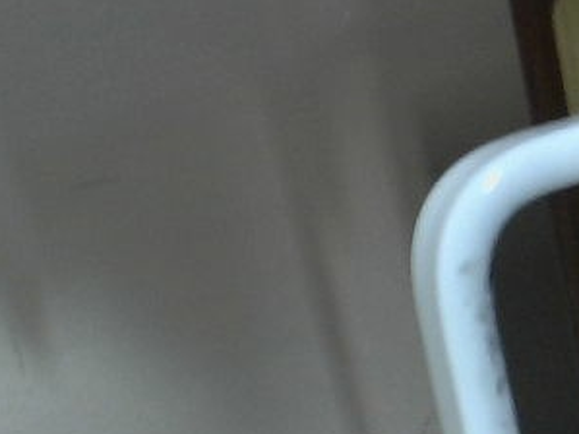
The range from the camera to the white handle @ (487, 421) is 12 cm.
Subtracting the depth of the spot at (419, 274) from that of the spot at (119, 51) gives 13 cm.
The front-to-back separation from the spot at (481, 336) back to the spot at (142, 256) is 14 cm.
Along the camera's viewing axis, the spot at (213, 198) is 27 cm out.
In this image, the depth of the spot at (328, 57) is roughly 27 cm.
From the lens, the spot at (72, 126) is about 26 cm away.
